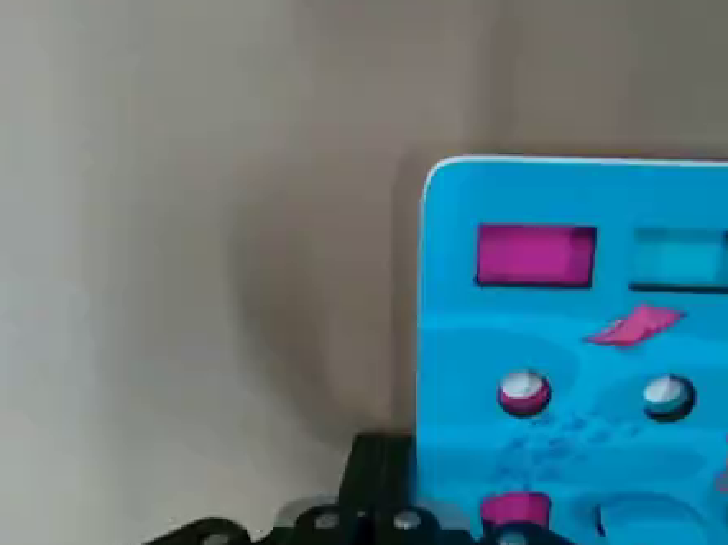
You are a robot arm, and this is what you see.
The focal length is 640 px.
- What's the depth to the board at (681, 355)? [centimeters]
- Around 13.1 centimeters.
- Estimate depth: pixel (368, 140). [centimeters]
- I'd estimate 13.5 centimeters.
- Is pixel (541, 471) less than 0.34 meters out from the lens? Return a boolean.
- True
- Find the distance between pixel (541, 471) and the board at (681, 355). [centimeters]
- It's about 4.1 centimeters.
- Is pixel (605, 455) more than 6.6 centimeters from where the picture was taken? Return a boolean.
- True
